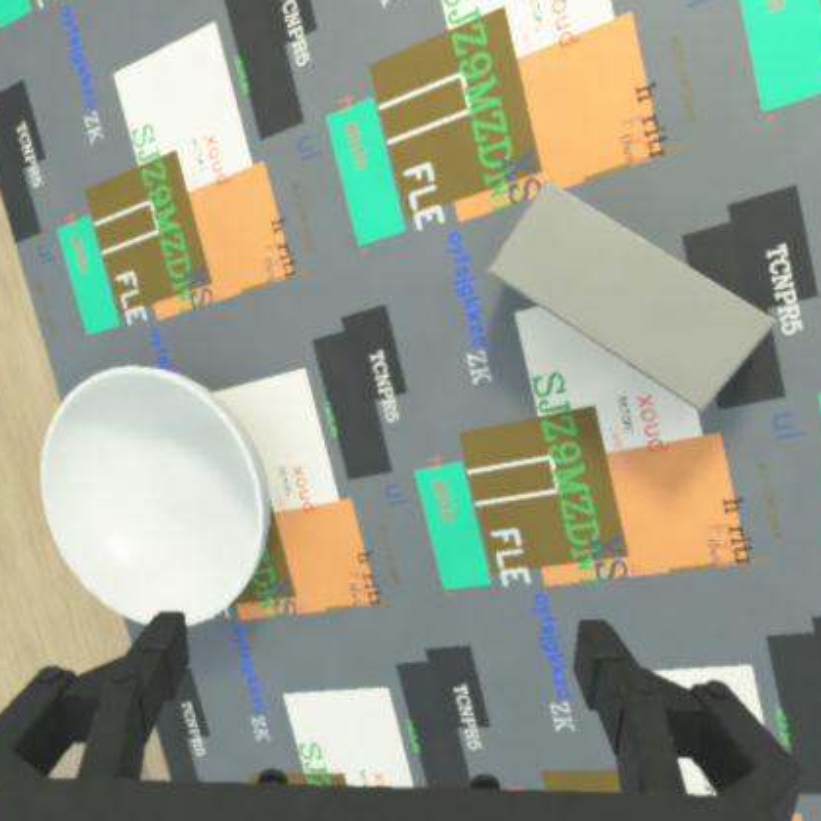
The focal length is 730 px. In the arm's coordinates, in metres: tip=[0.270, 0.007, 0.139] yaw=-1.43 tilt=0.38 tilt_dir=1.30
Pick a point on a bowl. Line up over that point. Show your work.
Bowl: pixel (155, 493)
Spot straight below the gripper: (527, 455)
Offset right in the image ≈ -0.237 m
Offset up in the image ≈ -0.046 m
Image right, in the arm's axes = (cos(yaw), sin(yaw)) = (cos(-1.43), sin(-1.43)) = (0.140, -0.990)
Image up, in the arm's axes = (-sin(yaw), cos(yaw)) = (0.990, 0.140)
Move = offset right * image right + offset up * image up = -0.237 * (0.140, -0.990) + (-0.046) * (0.990, 0.140) = (-0.079, 0.228) m
Goal = tip + move = (0.270, 0.007) + (-0.079, 0.228) = (0.191, 0.235) m
Length of the move = sqrt((-0.079)^2 + 0.228^2) = 0.241 m
Lined up to begin with (within 0.02 m)? 0.241 >= 0.02, so no
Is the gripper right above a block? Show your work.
Block: pixel (630, 296)
Spot straight below the gripper: (527, 455)
Offset right in the image ≈ 0.046 m
Offset up in the image ≈ 0.083 m
Image right, in the arm's axes = (cos(yaw), sin(yaw)) = (cos(-1.43), sin(-1.43)) = (0.140, -0.990)
Image up, in the arm's axes = (-sin(yaw), cos(yaw)) = (0.990, 0.140)
Move = offset right * image right + offset up * image up = 0.046 * (0.140, -0.990) + 0.083 * (0.990, 0.140) = (0.089, -0.034) m
Goal = tip + move = (0.270, 0.007) + (0.089, -0.034) = (0.359, -0.027) m
Length of the move = sqrt(0.089^2 + (-0.034)^2) = 0.095 m
Lined up (within 0.02 m)? 0.095 >= 0.02, so no
